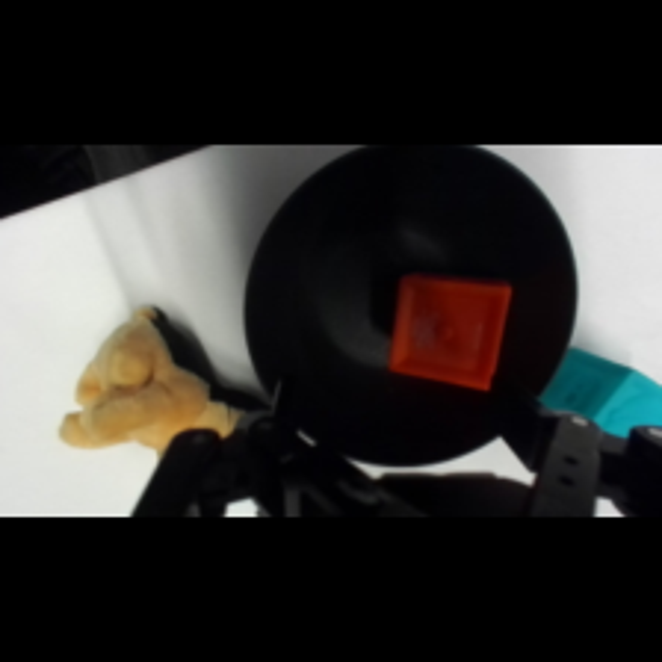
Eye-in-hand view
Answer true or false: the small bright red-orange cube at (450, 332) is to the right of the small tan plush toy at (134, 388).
true
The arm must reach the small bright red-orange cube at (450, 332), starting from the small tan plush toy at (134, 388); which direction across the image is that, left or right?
right
